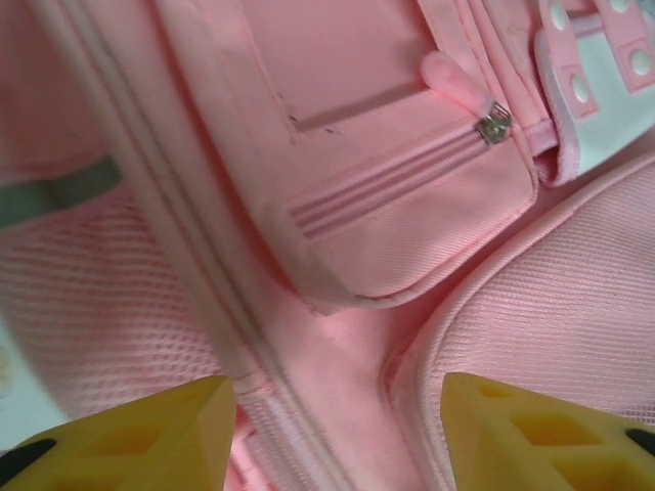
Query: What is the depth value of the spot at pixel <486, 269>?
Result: 5.3 in
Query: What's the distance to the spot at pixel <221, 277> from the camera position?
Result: 4.0 in
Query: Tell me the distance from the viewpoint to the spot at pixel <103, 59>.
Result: 3.6 in
